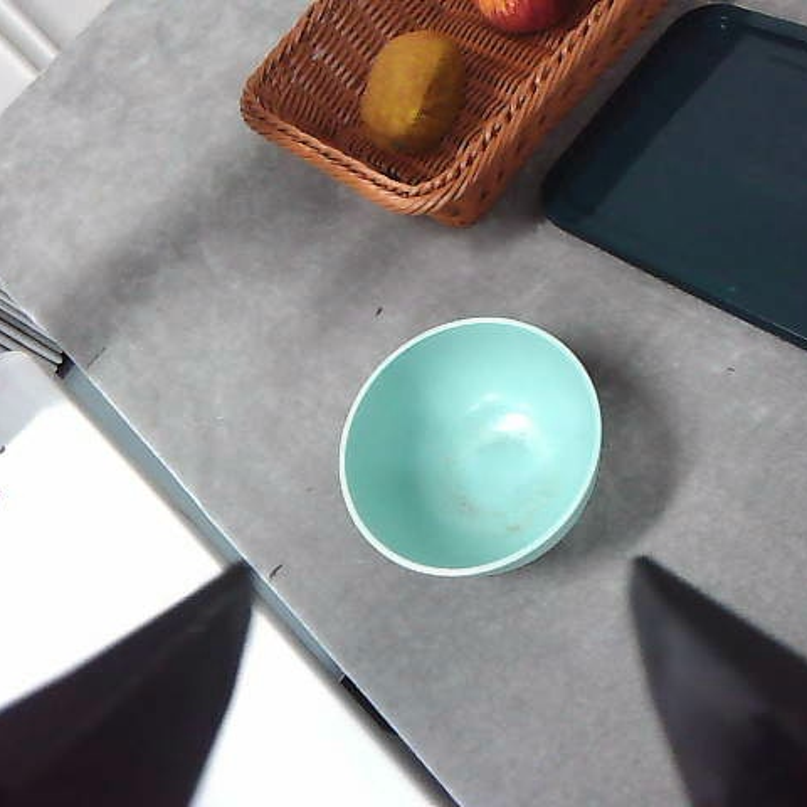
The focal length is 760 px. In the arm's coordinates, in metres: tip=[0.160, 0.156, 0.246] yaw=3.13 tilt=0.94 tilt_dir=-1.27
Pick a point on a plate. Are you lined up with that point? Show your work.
Plate: pixel (779, 185)
Spot straight below the gripper: (654, 730)
Offset right in the picture ≈ 0.094 m
Offset up in the picture ≈ 0.247 m
Picture right, in the arm's axes = (cos(yaw), sin(yaw)) = (cos(3.13), sin(3.13)) = (-1.000, 0.012)
Picture up, in the arm's axes = (-sin(yaw), cos(yaw)) = (-0.012, -1.000)
Move = offset right * picture right + offset up * picture up = 0.094 * (-1.000, 0.012) + 0.247 * (-0.012, -1.000) = (-0.097, -0.246) m
Goal = tip + move = (0.160, 0.156) + (-0.097, -0.246) = (0.063, -0.090) m
Length of the move = sqrt((-0.097)^2 + (-0.246)^2) = 0.264 m
Lined up (within 0.02 m)? 0.264 >= 0.02, so no
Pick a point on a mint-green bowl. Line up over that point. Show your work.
Mint-green bowl: pixel (471, 444)
Spot straight below the gripper: (654, 730)
Offset right in the picture ≈ -0.071 m
Offset up in the picture ≈ 0.132 m
Picture right, in the arm's axes = (cos(yaw), sin(yaw)) = (cos(3.13), sin(3.13)) = (-1.000, 0.012)
Picture up, in the arm's axes = (-sin(yaw), cos(yaw)) = (-0.012, -1.000)
Move = offset right * picture right + offset up * picture up = -0.071 * (-1.000, 0.012) + 0.132 * (-0.012, -1.000) = (0.069, -0.133) m
Goal = tip + move = (0.160, 0.156) + (0.069, -0.133) = (0.229, 0.023) m
Length of the move = sqrt(0.069^2 + (-0.133)^2) = 0.150 m
Already lined up (within 0.02 m)? 0.150 >= 0.02, so no
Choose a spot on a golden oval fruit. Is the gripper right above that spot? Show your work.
Golden oval fruit: pixel (416, 88)
Spot straight below the gripper: (654, 730)
Offset right in the picture ≈ -0.080 m
Offset up in the picture ≈ 0.334 m
Picture right, in the arm's axes = (cos(yaw), sin(yaw)) = (cos(3.13), sin(3.13)) = (-1.000, 0.012)
Picture up, in the arm's axes = (-sin(yaw), cos(yaw)) = (-0.012, -1.000)
Move = offset right * picture right + offset up * picture up = -0.080 * (-1.000, 0.012) + 0.334 * (-0.012, -1.000) = (0.076, -0.335) m
Goal = tip + move = (0.160, 0.156) + (0.076, -0.335) = (0.236, -0.179) m
Length of the move = sqrt(0.076^2 + (-0.335)^2) = 0.344 m
Lined up (within 0.02 m)? 0.344 >= 0.02, so no
